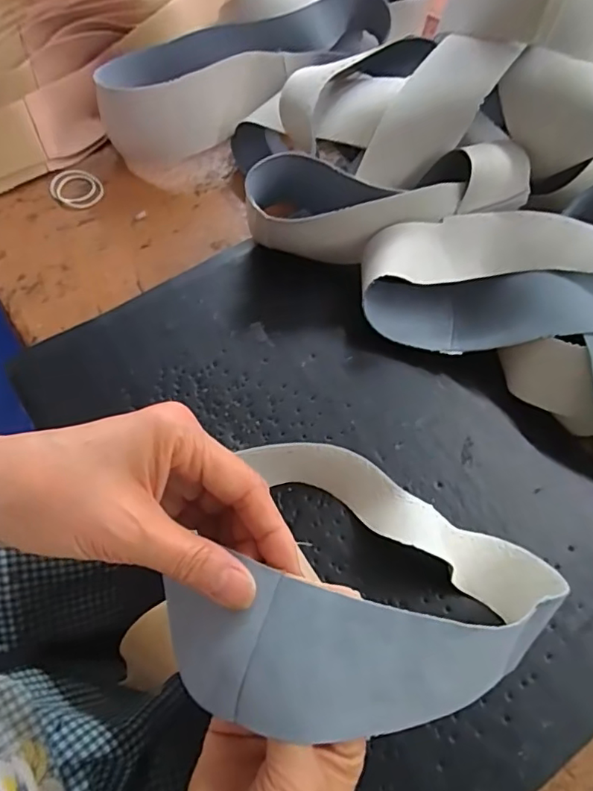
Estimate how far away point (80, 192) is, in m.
0.487
